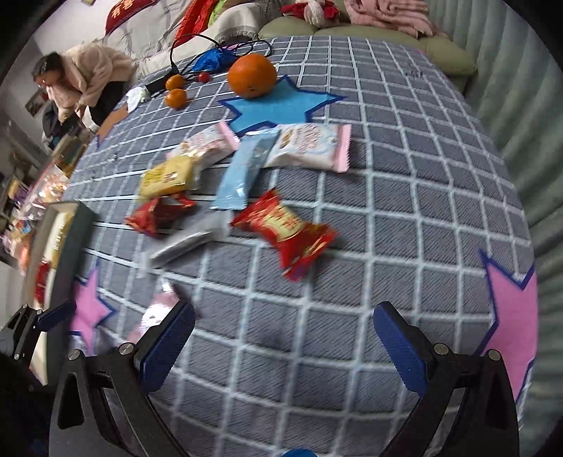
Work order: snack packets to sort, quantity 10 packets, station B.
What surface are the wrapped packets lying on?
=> They are lying on a table covered with a dark grey cloth that has a pale grid pattern.
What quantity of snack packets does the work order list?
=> The work order lists 10 packets.
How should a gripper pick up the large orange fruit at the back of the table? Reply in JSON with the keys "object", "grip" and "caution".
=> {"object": "large orange fruit", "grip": "close gently around its sides at the middle", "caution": "use light force so it is not bruised, and do not let it roll away"}
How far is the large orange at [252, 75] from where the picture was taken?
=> 0.201 meters from the camera.
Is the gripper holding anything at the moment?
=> No, the gripper's fingers are open and nothing is held between them.
